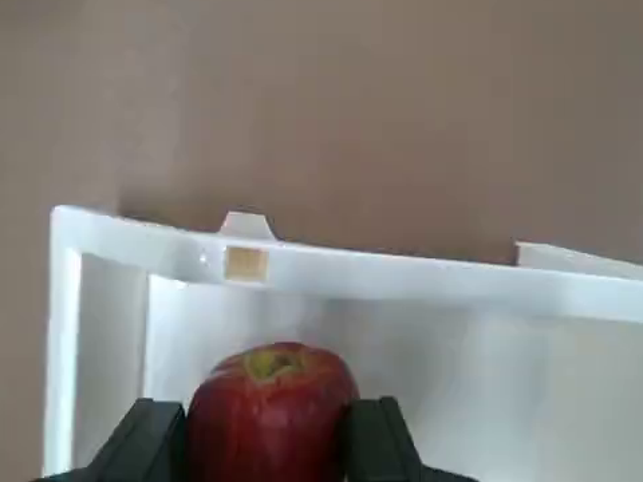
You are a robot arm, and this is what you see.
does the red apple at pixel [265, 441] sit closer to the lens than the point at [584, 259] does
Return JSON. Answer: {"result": true}
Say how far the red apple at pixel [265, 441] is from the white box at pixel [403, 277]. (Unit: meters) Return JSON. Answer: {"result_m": 0.051}
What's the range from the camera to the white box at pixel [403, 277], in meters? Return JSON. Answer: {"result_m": 0.127}
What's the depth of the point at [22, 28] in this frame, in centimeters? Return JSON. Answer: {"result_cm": 20.9}
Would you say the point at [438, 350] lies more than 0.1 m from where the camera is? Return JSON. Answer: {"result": true}
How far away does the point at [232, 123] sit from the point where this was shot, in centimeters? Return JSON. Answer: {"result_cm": 22.4}
